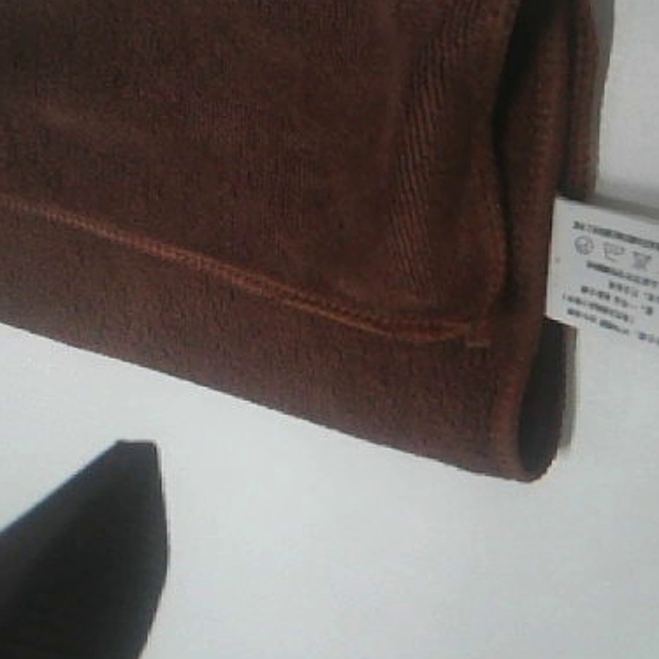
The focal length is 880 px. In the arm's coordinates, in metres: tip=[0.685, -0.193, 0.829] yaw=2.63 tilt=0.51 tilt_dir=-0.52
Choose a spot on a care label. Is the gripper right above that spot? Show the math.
Care label: at (635, 262)
Where the gripper would land: (579, 314)
Error right in the image: about 0.011 m
Error up in the image: about 0.014 m
Image right, in the arm's axes = (cos(yaw), sin(yaw)) = (cos(2.63), sin(2.63)) = (-0.872, 0.490)
Image up, in the arm's axes = (-sin(yaw), cos(yaw)) = (-0.490, -0.872)
Move = error right * image right + error up * image up = 0.011 * (-0.872, 0.490) + 0.014 * (-0.490, -0.872) = (-0.016, -0.007) m
New position = tip + move = (0.685, -0.193) + (-0.016, -0.007) = (0.669, -0.200) m
Distance to move = sqrt((-0.016)^2 + (-0.007)^2) = 0.017 m
Lined up (within 0.02 m)? 0.017 < 0.02, so yes
